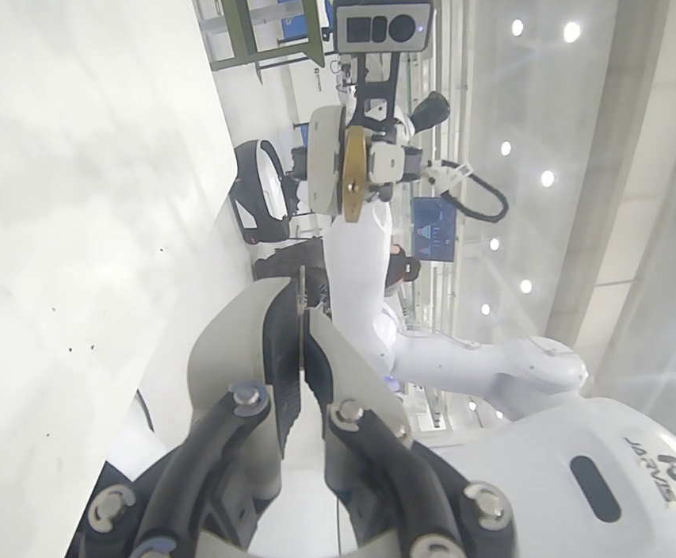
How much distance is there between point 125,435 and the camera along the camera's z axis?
0.646 metres

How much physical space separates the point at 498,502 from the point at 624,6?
5.641m

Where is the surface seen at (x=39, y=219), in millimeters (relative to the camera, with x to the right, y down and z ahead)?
(-187, -38, 224)

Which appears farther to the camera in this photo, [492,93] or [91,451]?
[492,93]

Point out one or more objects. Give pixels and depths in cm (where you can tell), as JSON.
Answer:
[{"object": "key", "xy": [303, 285]}, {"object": "lock", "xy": [353, 178], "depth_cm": 20.1}]

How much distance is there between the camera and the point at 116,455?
1.979 feet

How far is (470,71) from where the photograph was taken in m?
4.893

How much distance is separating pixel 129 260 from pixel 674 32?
5241mm

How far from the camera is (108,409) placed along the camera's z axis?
0.854 ft

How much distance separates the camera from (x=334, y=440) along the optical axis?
84 millimetres

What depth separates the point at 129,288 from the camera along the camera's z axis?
0.312 metres

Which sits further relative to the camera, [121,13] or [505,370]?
[505,370]

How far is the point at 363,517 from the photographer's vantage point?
0.266ft

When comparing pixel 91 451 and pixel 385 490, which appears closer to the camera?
pixel 385 490

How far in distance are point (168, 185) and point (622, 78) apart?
5260mm

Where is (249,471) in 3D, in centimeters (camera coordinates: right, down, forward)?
(-2.1, 4.6, 8.5)

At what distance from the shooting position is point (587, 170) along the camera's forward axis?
4.608 metres

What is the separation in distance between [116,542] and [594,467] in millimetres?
460
